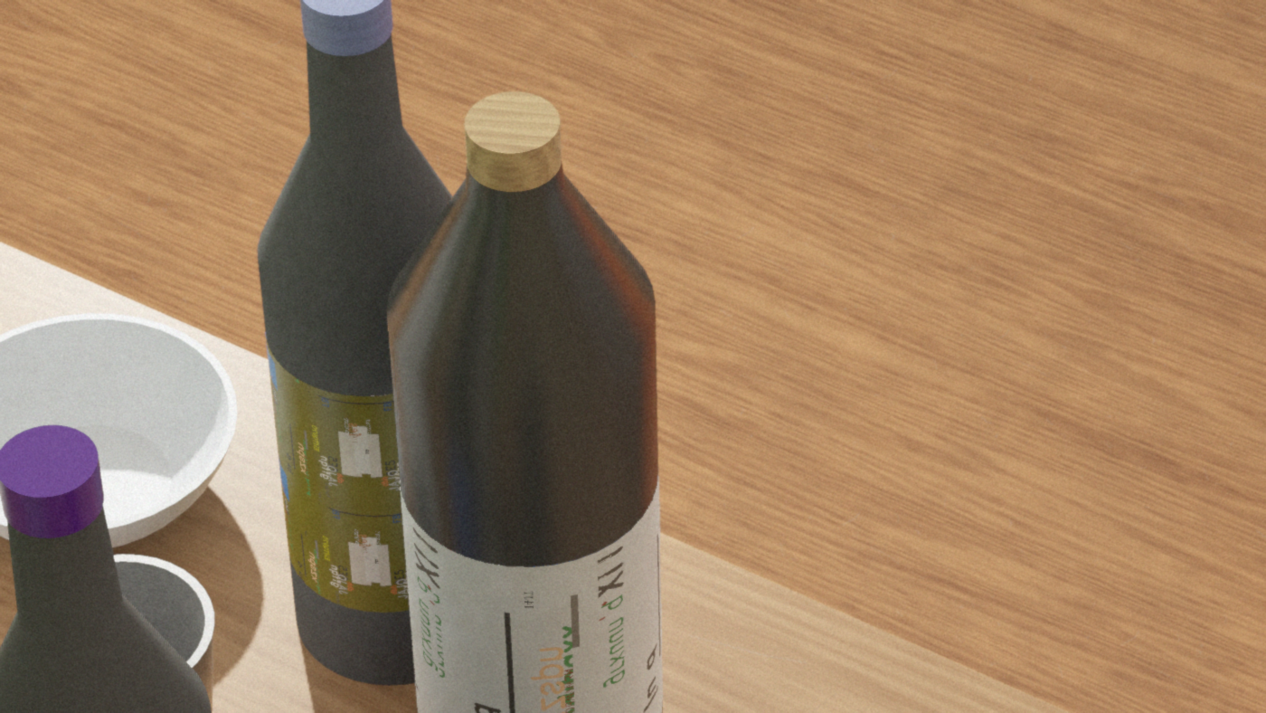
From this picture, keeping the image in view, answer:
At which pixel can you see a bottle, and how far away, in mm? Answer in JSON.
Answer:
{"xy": [527, 439], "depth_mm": 1338}

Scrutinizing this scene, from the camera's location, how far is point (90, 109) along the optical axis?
309.0cm

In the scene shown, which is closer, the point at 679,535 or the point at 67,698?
the point at 67,698

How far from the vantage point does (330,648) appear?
1.546 metres

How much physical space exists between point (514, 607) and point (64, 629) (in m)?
0.202

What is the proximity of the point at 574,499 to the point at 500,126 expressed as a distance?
135 millimetres

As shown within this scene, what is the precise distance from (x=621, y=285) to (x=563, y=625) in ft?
0.431

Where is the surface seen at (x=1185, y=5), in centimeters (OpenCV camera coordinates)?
(42.1, -26.7, 315.7)

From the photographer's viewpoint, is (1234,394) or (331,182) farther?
(1234,394)

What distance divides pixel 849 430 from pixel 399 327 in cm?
150.3

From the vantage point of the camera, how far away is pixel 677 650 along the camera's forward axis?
1560 millimetres

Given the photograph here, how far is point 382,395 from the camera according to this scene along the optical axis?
56.95 inches

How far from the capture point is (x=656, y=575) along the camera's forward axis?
142.9 cm

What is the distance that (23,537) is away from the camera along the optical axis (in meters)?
1.217

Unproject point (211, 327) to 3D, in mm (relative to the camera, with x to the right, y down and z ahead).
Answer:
(-296, -21, 2915)

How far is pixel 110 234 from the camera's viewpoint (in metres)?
2.988

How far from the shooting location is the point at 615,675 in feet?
4.692

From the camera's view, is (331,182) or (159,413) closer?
(331,182)
